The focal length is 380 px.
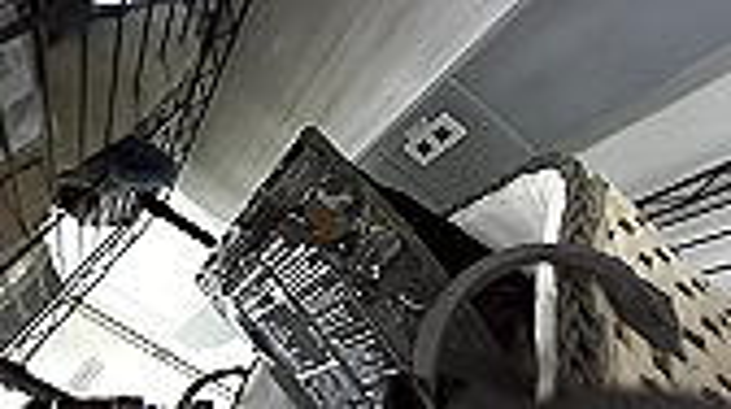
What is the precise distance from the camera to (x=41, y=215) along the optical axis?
1.088 ft

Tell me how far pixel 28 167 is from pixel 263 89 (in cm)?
27.8

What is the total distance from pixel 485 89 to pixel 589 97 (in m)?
0.088

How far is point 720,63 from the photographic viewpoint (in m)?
0.316

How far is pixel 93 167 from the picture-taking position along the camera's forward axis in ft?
1.204

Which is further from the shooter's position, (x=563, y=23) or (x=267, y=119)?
(x=267, y=119)

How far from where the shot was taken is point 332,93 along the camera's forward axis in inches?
18.23

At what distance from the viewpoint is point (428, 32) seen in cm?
36.8

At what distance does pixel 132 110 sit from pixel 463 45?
1.028ft

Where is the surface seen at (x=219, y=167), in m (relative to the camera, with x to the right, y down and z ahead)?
(-0.231, -0.069, 0.647)

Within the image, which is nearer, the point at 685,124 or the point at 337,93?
the point at 685,124

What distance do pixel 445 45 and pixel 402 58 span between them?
0.047m

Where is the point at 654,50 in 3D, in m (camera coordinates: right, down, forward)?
(0.232, -0.122, 0.292)

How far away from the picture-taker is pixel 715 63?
12.47 inches

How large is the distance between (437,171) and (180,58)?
0.931ft

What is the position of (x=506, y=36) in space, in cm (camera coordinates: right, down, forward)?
(13.0, -14.6, 32.3)

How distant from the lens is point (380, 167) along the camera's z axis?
45.4cm

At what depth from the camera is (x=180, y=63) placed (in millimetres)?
357

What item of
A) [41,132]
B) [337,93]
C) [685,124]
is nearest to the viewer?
[41,132]

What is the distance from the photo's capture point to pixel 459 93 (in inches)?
14.16

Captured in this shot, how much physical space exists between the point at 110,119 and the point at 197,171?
1.177ft

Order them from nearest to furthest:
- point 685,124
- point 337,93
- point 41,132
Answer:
point 41,132
point 685,124
point 337,93

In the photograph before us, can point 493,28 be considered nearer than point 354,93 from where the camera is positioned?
Yes
